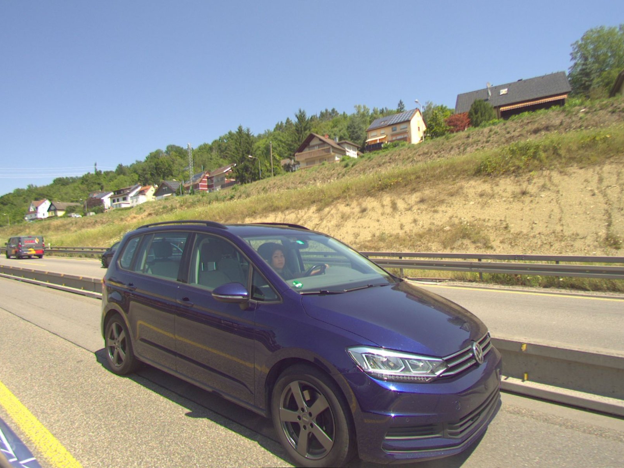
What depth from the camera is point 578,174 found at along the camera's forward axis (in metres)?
17.6

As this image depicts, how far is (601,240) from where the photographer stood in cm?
1380

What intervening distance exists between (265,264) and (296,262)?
0.39 metres

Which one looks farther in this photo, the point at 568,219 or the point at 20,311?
the point at 568,219

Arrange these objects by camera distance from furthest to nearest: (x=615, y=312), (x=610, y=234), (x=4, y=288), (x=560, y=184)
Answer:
(x=560, y=184), (x=610, y=234), (x=4, y=288), (x=615, y=312)

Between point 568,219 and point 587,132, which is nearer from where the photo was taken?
point 568,219

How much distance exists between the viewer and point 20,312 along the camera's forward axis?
7975mm

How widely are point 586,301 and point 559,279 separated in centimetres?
190

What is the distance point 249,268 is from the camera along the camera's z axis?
4763mm

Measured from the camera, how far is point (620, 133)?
18.5 metres

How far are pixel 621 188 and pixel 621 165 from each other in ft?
6.55

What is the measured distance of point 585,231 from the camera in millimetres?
14502

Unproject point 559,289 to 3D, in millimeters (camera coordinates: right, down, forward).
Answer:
(6313, 1377, 10064)

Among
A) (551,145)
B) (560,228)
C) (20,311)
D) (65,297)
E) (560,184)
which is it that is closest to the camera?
(20,311)

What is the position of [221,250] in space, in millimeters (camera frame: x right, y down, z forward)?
(-1133, 206, 4823)

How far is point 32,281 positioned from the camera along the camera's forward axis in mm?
13374

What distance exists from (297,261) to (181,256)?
142cm

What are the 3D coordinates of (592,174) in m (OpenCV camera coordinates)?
(12.24, -2.53, 17.22)

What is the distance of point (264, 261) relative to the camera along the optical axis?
14.8 feet

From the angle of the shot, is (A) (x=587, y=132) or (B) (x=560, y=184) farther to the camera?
(A) (x=587, y=132)

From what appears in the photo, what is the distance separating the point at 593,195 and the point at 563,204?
1.11 m

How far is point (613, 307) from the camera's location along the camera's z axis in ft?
25.9

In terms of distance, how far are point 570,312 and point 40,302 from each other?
38.5 ft
